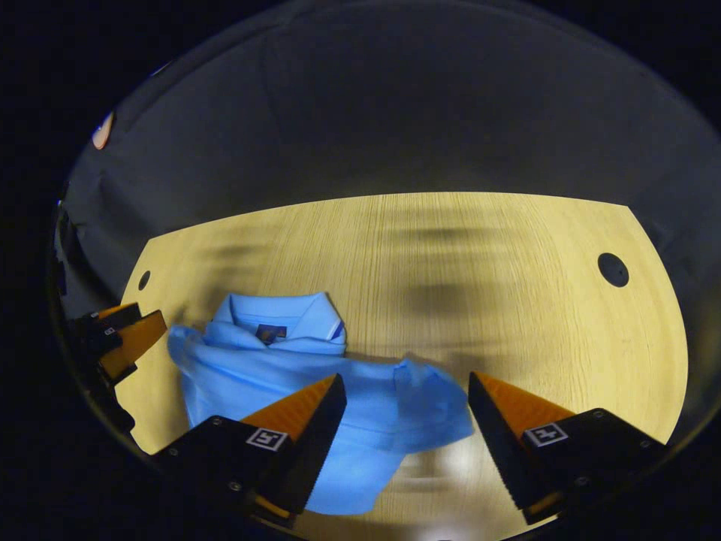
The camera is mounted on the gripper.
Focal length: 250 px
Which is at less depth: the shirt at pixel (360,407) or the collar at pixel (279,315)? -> The shirt
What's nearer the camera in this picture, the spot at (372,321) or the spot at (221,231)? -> The spot at (372,321)
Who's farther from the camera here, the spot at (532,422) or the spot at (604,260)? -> The spot at (604,260)
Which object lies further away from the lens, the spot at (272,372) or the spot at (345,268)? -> The spot at (345,268)
